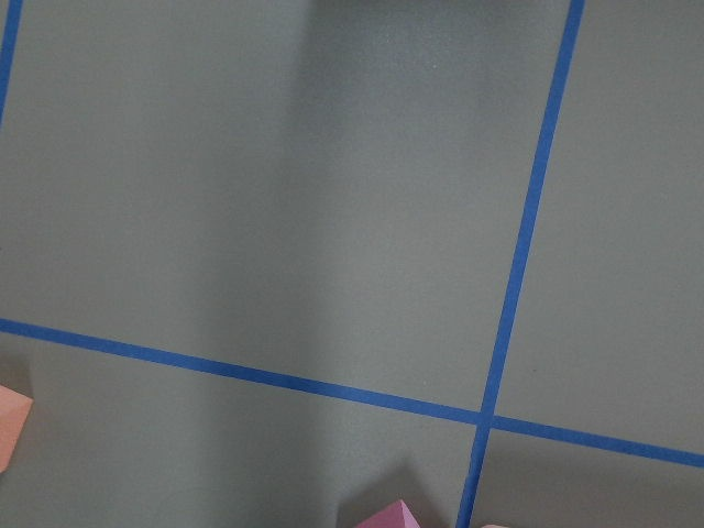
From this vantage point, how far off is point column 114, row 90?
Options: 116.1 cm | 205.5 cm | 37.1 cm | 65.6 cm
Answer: 37.1 cm
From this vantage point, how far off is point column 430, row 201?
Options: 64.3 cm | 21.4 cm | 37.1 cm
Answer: 37.1 cm
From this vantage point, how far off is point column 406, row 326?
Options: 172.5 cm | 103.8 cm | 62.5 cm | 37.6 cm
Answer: 37.6 cm
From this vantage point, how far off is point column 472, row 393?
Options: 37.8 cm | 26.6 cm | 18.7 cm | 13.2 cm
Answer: 37.8 cm
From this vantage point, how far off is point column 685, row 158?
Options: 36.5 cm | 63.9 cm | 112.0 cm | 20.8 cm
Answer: 36.5 cm
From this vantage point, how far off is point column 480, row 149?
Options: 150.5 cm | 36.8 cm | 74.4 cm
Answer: 36.8 cm
